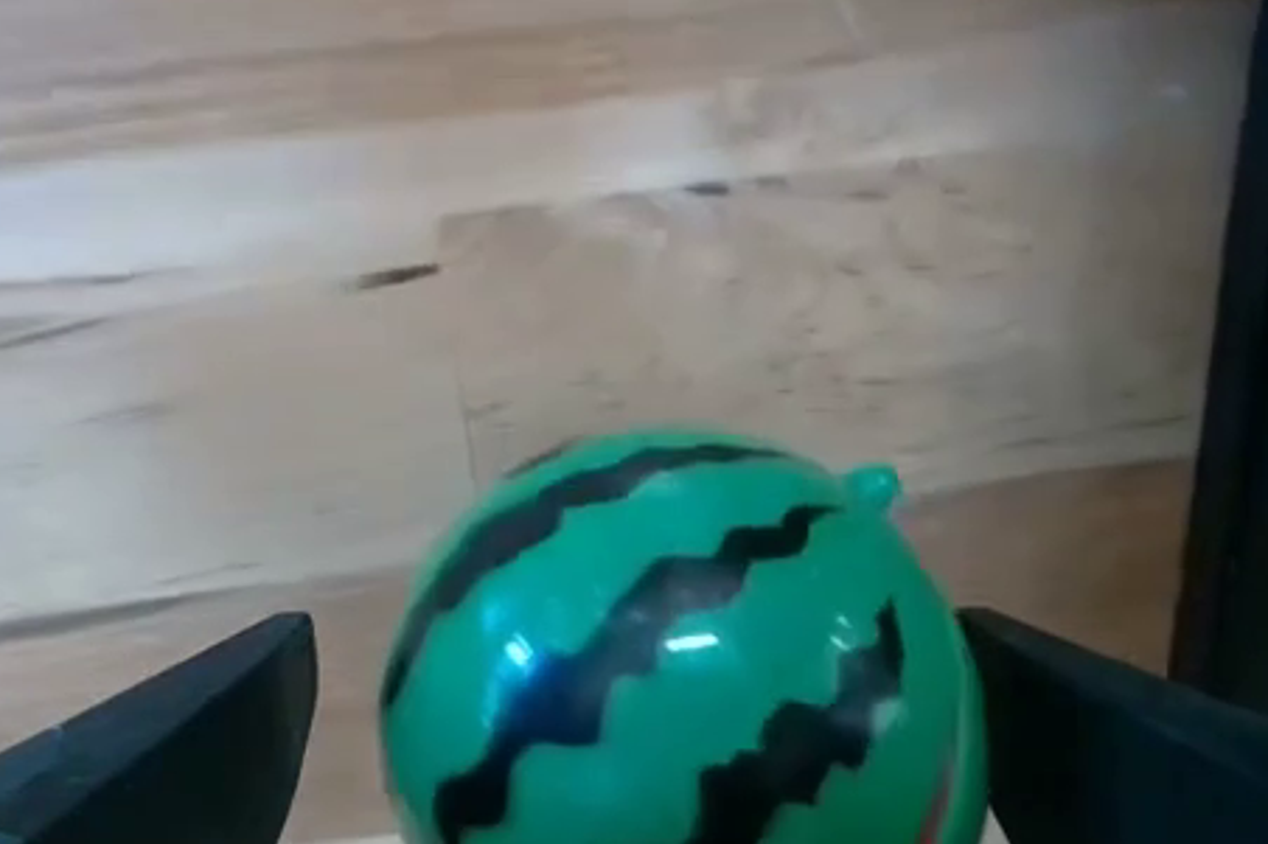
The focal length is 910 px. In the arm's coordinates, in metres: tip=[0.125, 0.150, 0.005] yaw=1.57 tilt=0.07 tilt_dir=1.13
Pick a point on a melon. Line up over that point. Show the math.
Melon: at (677, 722)
Where the gripper would land: (647, 649)
Offset right in the image ≈ -0.003 m
Offset up in the image ≈ 0.014 m (as if seen from straight overhead; perspective puts the point's pixel below the landing spot)
Image right, in the arm's axes = (cos(yaw), sin(yaw)) = (cos(1.57), sin(1.57)) = (0.001, 1.000)
Image up, in the arm's axes = (-sin(yaw), cos(yaw)) = (-1.000, 0.001)
Move = offset right × image right + offset up × image up = -0.003 × (0.001, 1.000) + 0.014 × (-1.000, 0.001) = (-0.014, -0.003) m
New position = tip + move = (0.125, 0.150) + (-0.014, -0.003) = (0.111, 0.147) m
Distance to move = √((-0.014)² + (-0.003)²) = 0.014 m
Already lined up (within 0.02 m)? 0.014 < 0.02, so yes
